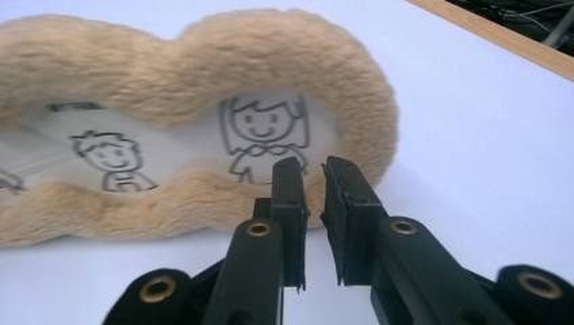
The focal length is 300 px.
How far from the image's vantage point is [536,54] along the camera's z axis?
299mm

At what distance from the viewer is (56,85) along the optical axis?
108 mm

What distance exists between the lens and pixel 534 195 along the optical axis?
8.37 inches

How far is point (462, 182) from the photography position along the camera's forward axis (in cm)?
21.8

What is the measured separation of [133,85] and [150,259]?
4.86 inches

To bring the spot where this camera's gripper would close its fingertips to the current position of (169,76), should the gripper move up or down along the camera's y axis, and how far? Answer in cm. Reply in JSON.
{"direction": "up", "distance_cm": 3.7}

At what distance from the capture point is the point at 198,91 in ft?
0.360

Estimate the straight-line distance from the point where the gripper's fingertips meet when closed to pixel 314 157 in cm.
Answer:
3.2

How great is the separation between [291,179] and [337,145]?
1.91 inches

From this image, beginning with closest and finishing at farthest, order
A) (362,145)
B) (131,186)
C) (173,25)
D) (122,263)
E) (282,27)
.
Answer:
(282,27) < (362,145) < (131,186) < (122,263) < (173,25)

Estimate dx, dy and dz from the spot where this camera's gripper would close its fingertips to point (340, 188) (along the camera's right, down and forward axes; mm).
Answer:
(7, 1, -27)

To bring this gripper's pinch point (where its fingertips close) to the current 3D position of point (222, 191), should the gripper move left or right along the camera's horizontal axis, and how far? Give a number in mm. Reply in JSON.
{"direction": "left", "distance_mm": 42}

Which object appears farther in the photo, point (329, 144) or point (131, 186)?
point (131, 186)

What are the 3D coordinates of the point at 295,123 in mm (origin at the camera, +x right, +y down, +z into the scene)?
(4, -15, 117)

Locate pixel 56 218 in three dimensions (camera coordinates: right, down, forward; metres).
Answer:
(-0.124, 0.030, 0.157)

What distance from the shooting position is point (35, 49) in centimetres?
10.1

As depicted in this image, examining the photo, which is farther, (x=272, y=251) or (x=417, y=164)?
(x=417, y=164)

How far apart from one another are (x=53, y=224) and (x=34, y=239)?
2.8 centimetres

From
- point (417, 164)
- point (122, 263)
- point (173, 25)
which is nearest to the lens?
point (122, 263)

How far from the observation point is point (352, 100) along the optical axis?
4.05 inches

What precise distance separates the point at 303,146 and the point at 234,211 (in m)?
0.056

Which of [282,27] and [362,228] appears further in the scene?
[282,27]

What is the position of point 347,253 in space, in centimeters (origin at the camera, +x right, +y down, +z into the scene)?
(1.7, 2.5, 8.0)

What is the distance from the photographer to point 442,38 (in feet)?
1.023

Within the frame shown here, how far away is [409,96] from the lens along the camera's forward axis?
0.869ft

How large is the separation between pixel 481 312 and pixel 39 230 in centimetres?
20.7

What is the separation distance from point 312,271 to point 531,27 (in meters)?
1.718
